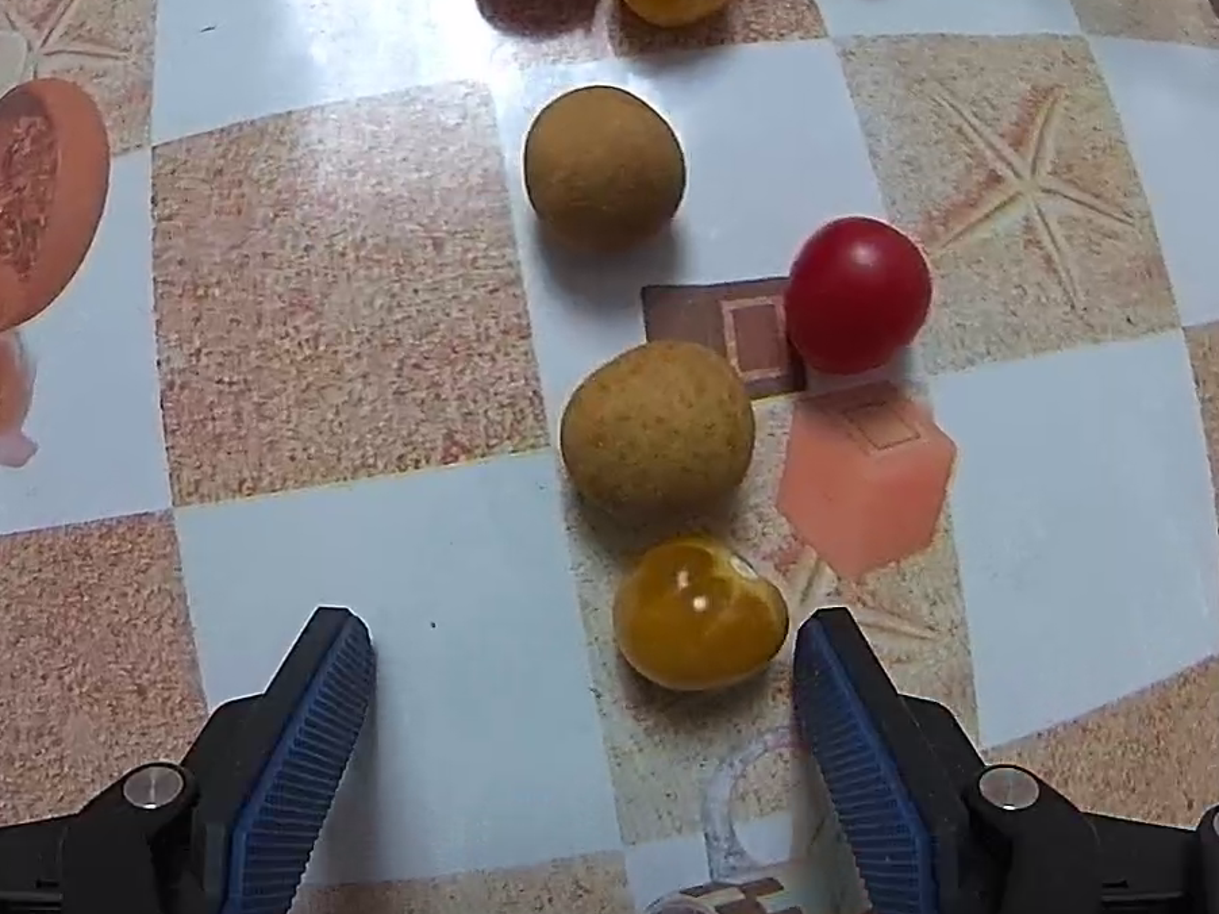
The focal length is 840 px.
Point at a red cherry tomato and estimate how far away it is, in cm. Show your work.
Location: (861, 284)
Edges: (858, 217), (858, 371)
Span in the image = 371 - 217 = 154 px
Physical span ≈ 2.3 cm
Depth = focal length × physical span / span in the image = 840 × 2.3 / 154 = 12.5 cm
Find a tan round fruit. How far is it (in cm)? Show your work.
Location: (658, 430)
Edges: (566, 468), (747, 396)
Span in the image = √((747 - 566)² + (468 - 396)²) = 195 px
Physical span ≈ 2.7 cm
Depth = focal length × physical span / span in the image = 840 × 2.7 / 195 = 11.6 cm
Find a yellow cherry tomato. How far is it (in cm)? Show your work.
Location: (696, 619)
Edges: (648, 678), (744, 561)
Span in the image = √((744 - 648)² + (678 - 561)²) = 151 px
Physical span ≈ 2.1 cm
Depth = focal length × physical span / span in the image = 840 × 2.1 / 151 = 11.7 cm
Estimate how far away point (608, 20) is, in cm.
14.1
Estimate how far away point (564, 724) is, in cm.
12.4
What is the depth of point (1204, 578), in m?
0.13
